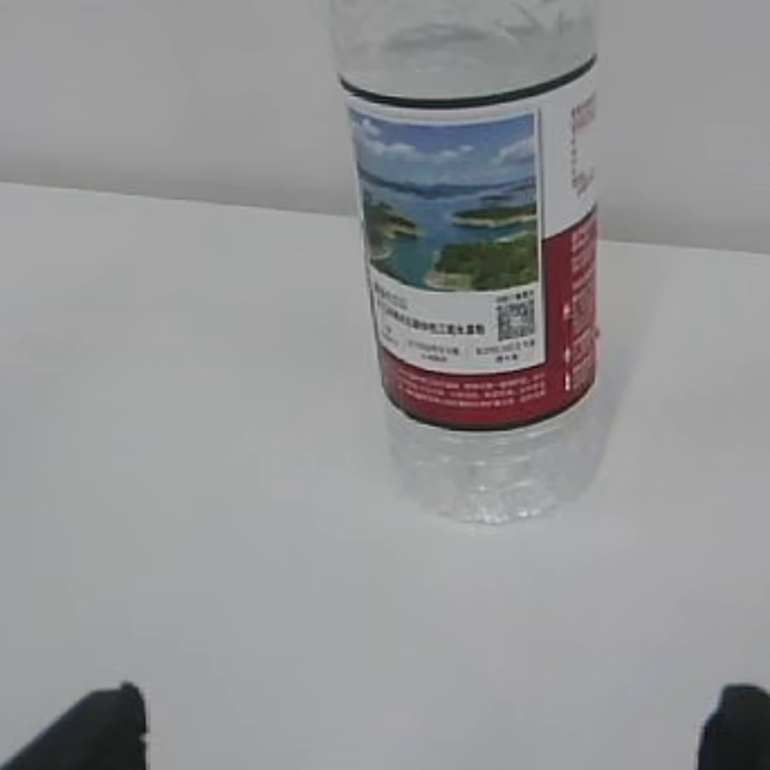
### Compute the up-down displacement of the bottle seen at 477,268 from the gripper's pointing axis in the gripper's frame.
Up: 1.3 centimeters.

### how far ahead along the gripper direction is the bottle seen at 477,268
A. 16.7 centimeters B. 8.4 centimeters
A

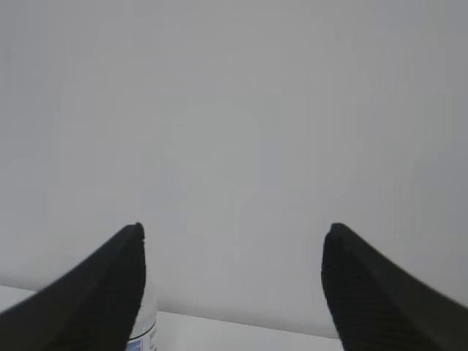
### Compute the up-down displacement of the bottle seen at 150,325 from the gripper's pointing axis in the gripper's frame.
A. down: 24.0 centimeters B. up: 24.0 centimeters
A

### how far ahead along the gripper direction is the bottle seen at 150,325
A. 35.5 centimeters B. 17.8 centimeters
B

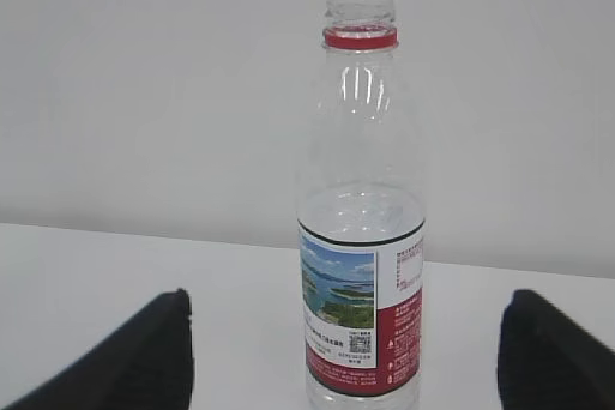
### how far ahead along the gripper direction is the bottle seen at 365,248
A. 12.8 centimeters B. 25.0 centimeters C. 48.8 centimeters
A

